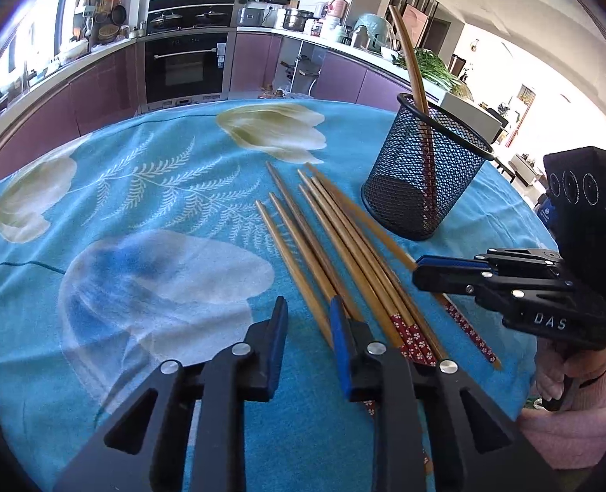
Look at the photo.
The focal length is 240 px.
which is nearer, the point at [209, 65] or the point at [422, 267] The point at [422, 267]
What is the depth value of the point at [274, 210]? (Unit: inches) 6.8 inches
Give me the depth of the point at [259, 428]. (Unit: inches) 3.4 inches
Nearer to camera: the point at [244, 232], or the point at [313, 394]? The point at [313, 394]
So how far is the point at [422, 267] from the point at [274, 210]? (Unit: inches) 4.3 inches
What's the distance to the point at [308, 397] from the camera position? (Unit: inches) 4.0 inches
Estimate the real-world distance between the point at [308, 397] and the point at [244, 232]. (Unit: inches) 4.2 inches
